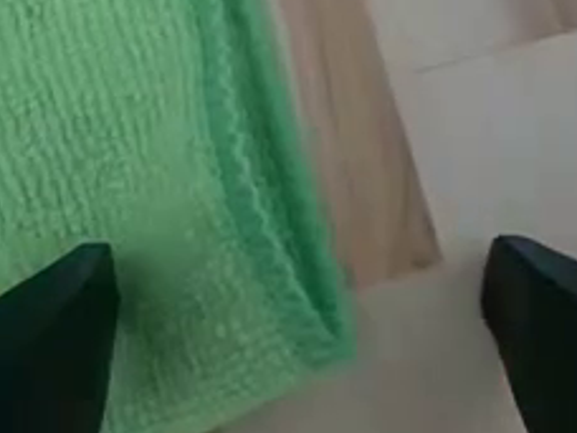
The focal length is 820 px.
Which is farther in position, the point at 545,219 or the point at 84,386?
the point at 545,219

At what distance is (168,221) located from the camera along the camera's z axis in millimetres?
115

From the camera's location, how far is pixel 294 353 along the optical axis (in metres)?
0.114

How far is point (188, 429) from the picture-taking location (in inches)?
4.51

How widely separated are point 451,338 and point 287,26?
0.050 m

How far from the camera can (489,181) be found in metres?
0.118

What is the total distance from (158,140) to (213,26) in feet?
0.060

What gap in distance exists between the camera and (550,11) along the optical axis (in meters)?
0.119

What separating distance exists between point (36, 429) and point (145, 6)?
65 millimetres

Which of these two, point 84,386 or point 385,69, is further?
point 385,69

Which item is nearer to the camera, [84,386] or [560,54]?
[84,386]

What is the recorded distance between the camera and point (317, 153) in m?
0.117

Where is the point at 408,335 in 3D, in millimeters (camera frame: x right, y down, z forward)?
(16, 16, 116)

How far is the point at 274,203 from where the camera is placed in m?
0.117

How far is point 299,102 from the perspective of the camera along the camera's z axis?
11.8 cm

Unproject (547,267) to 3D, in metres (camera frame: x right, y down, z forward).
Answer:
(0.030, 0.006, 0.098)

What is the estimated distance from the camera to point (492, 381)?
4.58 inches

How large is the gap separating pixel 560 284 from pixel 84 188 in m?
0.064

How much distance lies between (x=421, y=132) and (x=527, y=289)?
30 mm

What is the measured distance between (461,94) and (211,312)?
0.047m

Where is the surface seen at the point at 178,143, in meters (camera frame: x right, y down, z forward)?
(-0.016, -0.010, 0.115)
